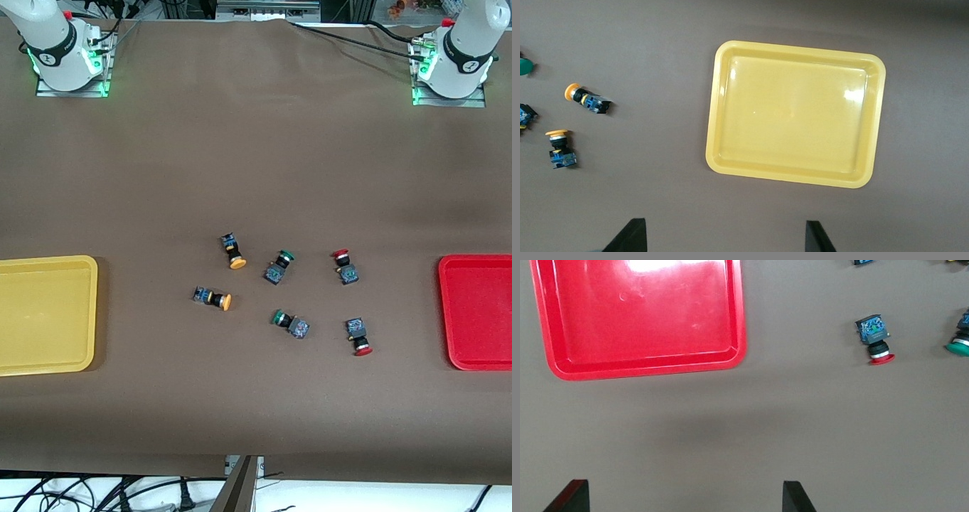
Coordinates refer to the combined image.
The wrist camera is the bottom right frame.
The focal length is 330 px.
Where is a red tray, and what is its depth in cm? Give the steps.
Position in the image: (638, 289)
Edge pixels: (536, 299), (741, 282)
Size in the image = sqrt((741 - 536)^2 + (299 - 282)^2) = 206 px
Actual size ≈ 33.2 cm
Distance from the camera = focal length * actual size / size in the image = 330 * 33.2 / 206 = 53.2 cm
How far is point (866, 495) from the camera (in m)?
0.596
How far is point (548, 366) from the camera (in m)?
0.573
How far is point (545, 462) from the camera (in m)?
0.605
